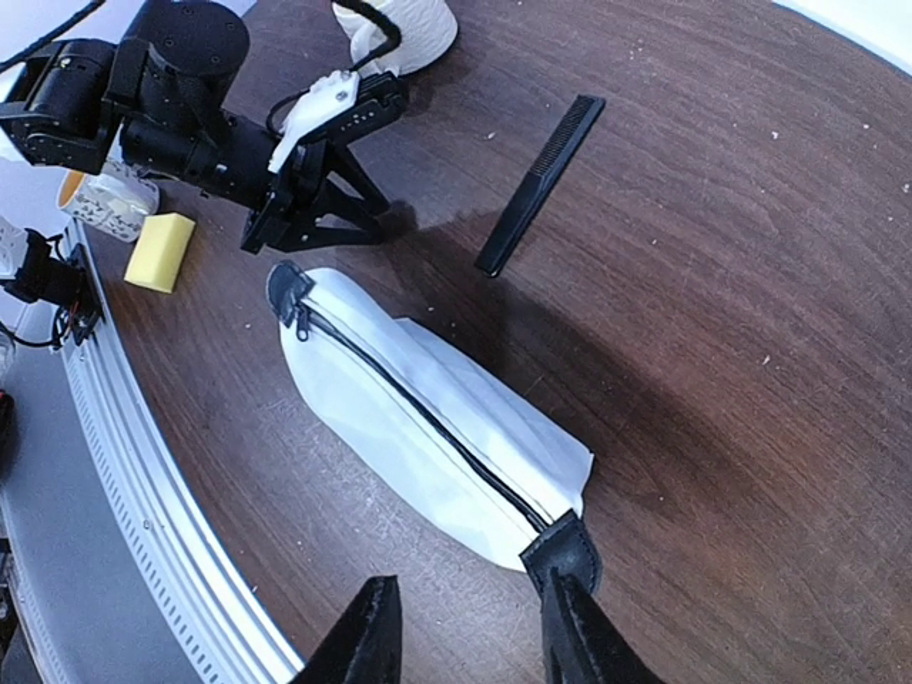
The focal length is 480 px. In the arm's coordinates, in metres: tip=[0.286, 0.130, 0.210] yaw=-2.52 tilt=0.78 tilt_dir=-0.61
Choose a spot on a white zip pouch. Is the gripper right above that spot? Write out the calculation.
White zip pouch: at (476, 459)
Spot straight below the gripper: (542, 549)
Gap right in the picture ~ -0.026 m
Gap up in the picture ~ 0.036 m
Picture right, in the arm's axes = (cos(yaw), sin(yaw)) = (cos(-2.52), sin(-2.52)) = (-0.813, -0.582)
Picture up, in the arm's axes = (-sin(yaw), cos(yaw)) = (0.582, -0.813)
Move = gap right * picture right + gap up * picture up = -0.026 * (-0.813, -0.582) + 0.036 * (0.582, -0.813) = (0.042, -0.014) m
Goal = tip + move = (0.286, 0.130) + (0.042, -0.014) = (0.328, 0.116) m
Length of the move = sqrt(0.042**2 + (-0.014)**2) = 0.044 m
Lined up (within 0.02 m)? 0.044 >= 0.02, so no
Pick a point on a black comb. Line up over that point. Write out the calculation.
Black comb: at (572, 131)
Spot straight below the gripper: (542, 549)
Gap right in the picture ~ 0.026 m
Gap up in the picture ~ 0.280 m
Picture right, in the arm's axes = (cos(yaw), sin(yaw)) = (cos(-2.52), sin(-2.52)) = (-0.813, -0.582)
Picture up, in the arm's axes = (-sin(yaw), cos(yaw)) = (0.582, -0.813)
Move = gap right * picture right + gap up * picture up = 0.026 * (-0.813, -0.582) + 0.280 * (0.582, -0.813) = (0.142, -0.243) m
Goal = tip + move = (0.286, 0.130) + (0.142, -0.243) = (0.428, -0.113) m
Length of the move = sqrt(0.142**2 + (-0.243)**2) = 0.281 m
Already lined up (within 0.02 m)? 0.281 >= 0.02, so no
